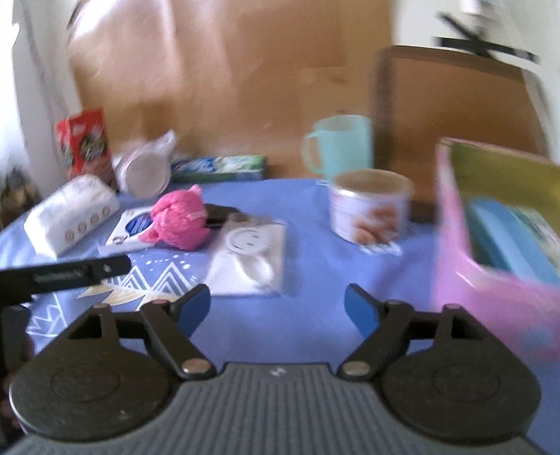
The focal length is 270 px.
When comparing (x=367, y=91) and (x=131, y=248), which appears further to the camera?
(x=367, y=91)

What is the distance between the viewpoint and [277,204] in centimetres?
36.0

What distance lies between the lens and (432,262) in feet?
0.714

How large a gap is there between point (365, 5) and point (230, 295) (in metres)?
0.463

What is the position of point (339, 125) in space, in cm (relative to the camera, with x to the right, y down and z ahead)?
(9.2, -15.6, 38.7)

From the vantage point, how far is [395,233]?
0.823 feet

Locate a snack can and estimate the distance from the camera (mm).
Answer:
[371,205], 237 mm

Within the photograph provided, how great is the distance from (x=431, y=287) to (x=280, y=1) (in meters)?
0.470

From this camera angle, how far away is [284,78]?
421mm

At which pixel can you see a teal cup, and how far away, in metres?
(340, 144), 0.361 metres

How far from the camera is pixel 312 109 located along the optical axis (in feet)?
1.444

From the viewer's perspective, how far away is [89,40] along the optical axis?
419 millimetres

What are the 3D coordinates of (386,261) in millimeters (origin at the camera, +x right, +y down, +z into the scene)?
(94, 30, 225)

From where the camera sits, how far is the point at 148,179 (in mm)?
427

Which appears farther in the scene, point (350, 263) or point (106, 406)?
point (350, 263)

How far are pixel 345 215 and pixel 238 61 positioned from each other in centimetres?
35.8

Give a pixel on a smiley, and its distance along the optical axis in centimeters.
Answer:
(249, 258), 24.1 centimeters

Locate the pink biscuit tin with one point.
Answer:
(465,274)

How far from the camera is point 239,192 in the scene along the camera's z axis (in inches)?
16.27

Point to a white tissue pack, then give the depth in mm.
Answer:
(71, 216), 307 mm

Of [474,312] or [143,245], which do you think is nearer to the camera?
[474,312]

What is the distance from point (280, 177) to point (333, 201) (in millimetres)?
221
